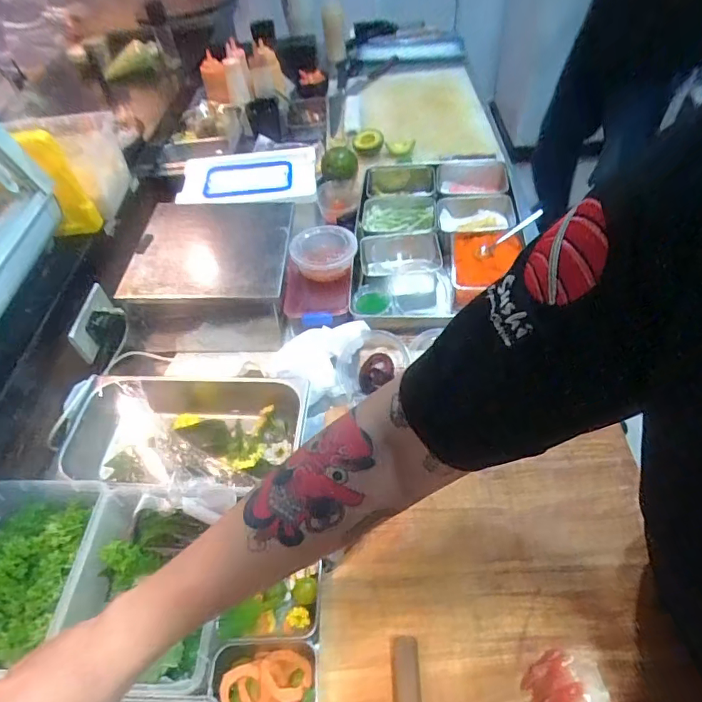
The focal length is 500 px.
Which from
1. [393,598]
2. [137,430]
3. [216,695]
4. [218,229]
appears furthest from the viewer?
[218,229]

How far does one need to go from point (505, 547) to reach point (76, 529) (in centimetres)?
49.2

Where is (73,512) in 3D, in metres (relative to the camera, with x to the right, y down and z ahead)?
(-0.336, 0.195, 0.601)

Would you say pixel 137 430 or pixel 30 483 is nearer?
pixel 30 483

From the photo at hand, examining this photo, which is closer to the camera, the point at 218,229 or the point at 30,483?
the point at 30,483

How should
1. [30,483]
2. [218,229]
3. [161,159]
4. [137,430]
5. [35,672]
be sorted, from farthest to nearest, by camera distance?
[161,159], [218,229], [137,430], [30,483], [35,672]

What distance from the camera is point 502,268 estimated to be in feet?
2.671

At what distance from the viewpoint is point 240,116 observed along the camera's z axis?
113.1 cm

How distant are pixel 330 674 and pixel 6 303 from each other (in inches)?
24.45

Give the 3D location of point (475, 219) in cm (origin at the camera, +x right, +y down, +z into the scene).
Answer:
(22.5, -23.8, 89.9)

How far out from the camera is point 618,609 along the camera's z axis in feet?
1.612

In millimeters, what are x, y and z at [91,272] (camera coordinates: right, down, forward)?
(-422, -127, 805)

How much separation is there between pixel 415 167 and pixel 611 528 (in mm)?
784

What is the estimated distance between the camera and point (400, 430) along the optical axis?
1.123ft

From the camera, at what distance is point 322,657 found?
48.9 centimetres

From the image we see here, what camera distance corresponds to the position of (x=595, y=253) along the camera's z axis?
247 mm

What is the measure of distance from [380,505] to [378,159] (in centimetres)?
88.0

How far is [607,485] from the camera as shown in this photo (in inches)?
22.73

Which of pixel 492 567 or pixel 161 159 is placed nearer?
pixel 492 567

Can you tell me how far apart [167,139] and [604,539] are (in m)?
1.123

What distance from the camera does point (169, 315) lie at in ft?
2.794

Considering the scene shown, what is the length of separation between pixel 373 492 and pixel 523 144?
85.26 inches

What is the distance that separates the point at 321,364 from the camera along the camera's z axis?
0.754 metres
